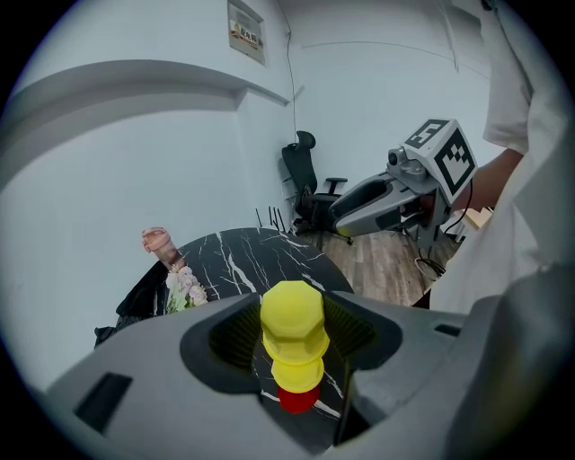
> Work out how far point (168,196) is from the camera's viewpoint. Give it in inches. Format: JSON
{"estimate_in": 18.9}
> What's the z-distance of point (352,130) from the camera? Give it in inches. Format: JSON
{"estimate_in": 43.6}
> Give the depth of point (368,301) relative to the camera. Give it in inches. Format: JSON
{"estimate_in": 2.5}
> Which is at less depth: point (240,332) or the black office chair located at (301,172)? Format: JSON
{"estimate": "point (240,332)"}
